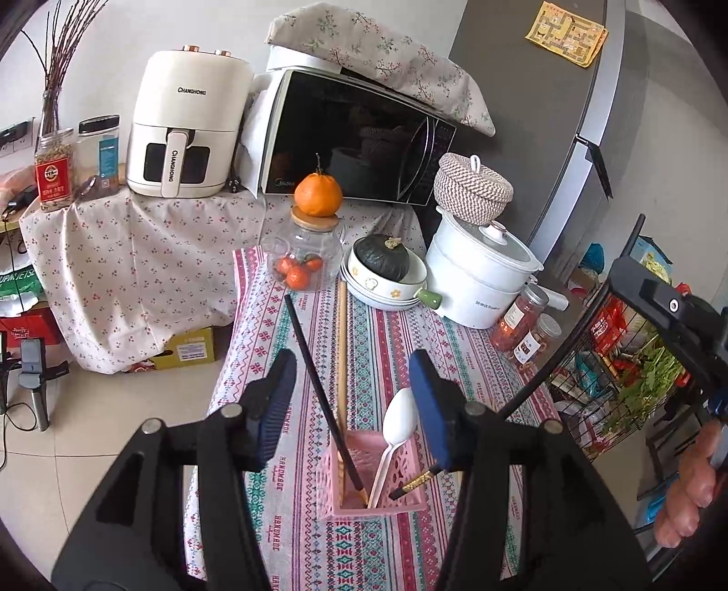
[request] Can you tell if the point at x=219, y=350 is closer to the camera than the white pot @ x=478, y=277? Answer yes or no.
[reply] No
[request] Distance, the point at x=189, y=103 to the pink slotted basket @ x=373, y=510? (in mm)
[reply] 590 mm
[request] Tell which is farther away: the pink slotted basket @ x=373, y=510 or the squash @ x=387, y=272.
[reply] The squash
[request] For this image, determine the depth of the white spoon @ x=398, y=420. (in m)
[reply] 0.207 m
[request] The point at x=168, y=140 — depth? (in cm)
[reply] 32.9 cm
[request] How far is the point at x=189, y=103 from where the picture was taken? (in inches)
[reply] 13.5 in
